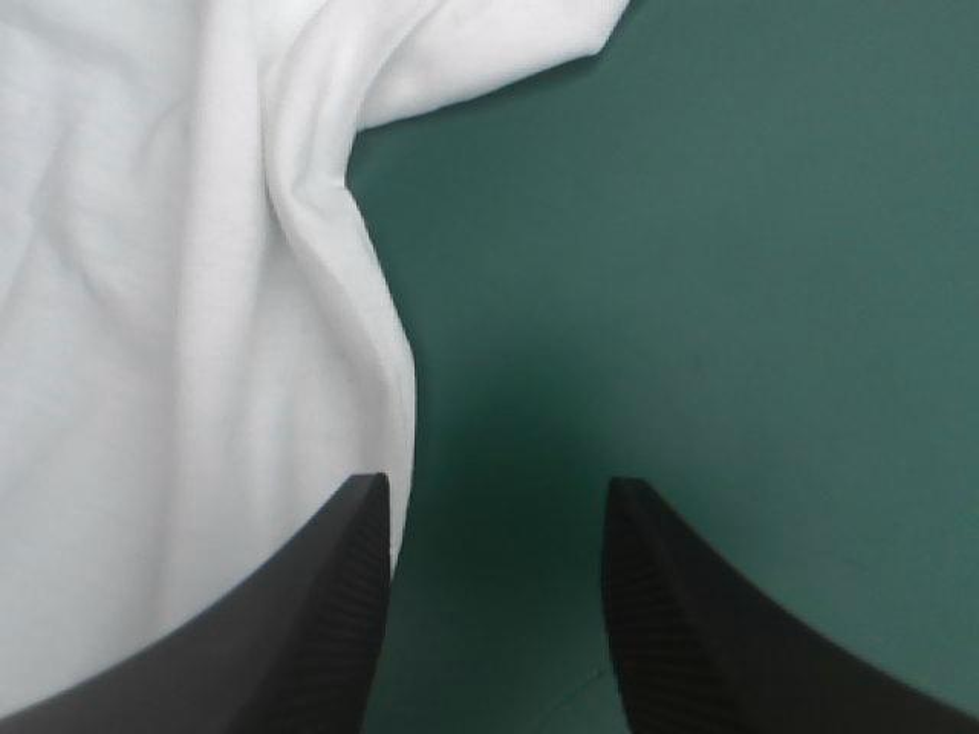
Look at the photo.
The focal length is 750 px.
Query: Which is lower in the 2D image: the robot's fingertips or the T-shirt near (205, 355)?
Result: the robot's fingertips
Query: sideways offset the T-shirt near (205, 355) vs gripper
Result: 0.061 metres left
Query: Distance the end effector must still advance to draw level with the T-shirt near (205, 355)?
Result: 0.045 metres
